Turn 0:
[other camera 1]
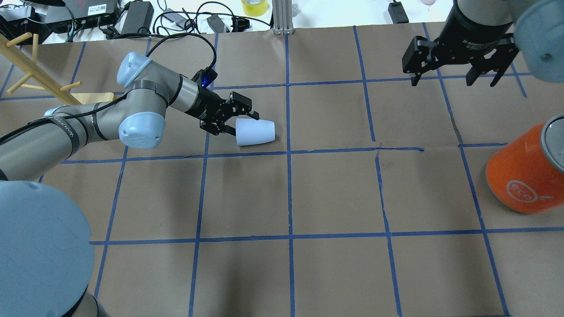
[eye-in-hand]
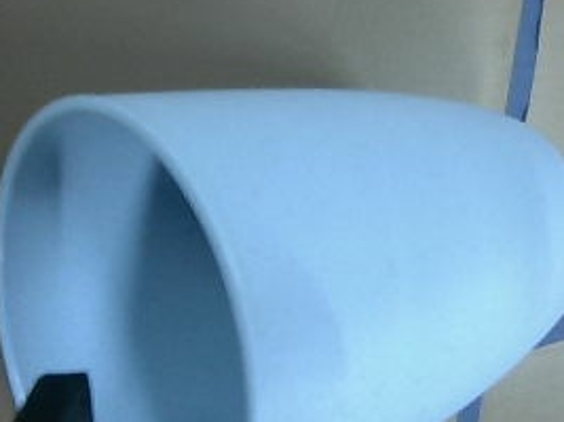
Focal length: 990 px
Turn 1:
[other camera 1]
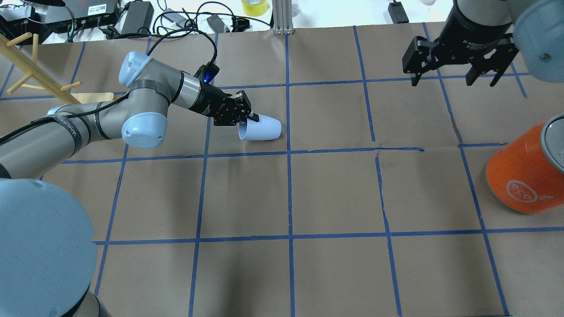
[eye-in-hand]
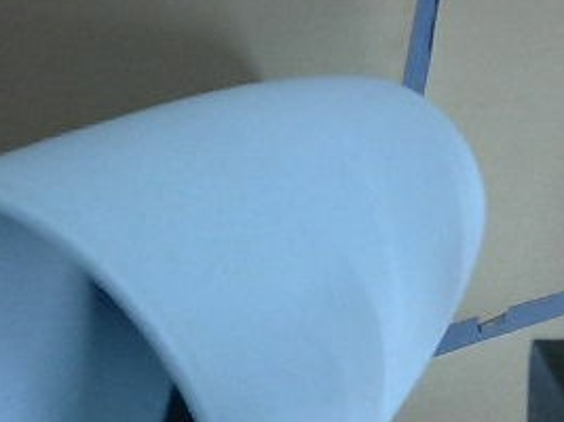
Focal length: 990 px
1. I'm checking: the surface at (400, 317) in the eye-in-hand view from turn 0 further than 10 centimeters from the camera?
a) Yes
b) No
a) Yes
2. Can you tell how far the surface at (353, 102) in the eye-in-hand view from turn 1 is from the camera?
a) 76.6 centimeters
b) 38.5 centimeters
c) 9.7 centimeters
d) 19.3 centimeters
d) 19.3 centimeters
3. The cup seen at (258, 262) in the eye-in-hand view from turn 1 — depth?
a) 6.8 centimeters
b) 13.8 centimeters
b) 13.8 centimeters
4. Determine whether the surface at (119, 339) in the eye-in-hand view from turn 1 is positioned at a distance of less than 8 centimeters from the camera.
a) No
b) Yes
a) No
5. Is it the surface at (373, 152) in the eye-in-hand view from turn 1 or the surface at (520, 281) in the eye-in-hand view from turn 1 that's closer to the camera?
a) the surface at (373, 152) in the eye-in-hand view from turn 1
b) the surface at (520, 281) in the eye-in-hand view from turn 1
a) the surface at (373, 152) in the eye-in-hand view from turn 1
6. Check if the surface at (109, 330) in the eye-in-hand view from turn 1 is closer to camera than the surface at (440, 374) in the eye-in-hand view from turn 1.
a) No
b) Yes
b) Yes
